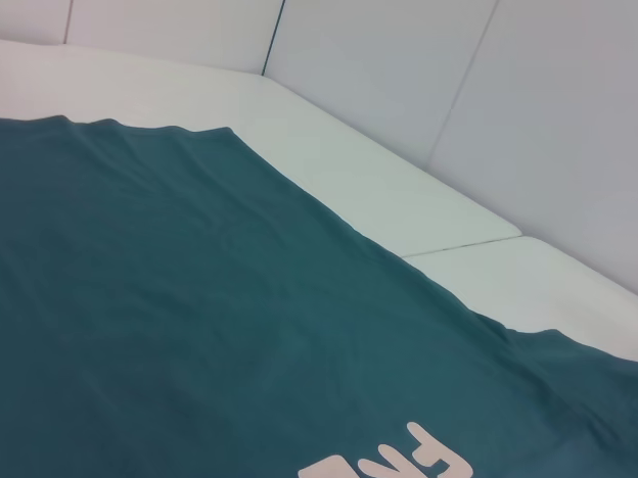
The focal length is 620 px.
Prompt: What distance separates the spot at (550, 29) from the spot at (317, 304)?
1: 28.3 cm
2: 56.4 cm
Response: 2

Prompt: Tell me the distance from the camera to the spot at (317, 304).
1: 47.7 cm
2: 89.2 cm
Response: 1

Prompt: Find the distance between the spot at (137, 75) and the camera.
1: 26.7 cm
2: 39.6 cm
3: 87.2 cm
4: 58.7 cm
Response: 3

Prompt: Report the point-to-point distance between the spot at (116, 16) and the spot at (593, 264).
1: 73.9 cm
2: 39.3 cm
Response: 1

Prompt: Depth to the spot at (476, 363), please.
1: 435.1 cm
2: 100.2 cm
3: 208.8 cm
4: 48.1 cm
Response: 4

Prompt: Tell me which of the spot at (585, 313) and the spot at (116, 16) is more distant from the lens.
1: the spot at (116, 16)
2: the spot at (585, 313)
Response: 1

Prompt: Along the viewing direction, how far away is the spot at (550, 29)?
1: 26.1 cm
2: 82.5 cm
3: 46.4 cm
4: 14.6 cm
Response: 2

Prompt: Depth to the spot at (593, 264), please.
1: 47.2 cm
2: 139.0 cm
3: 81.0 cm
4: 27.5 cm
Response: 3

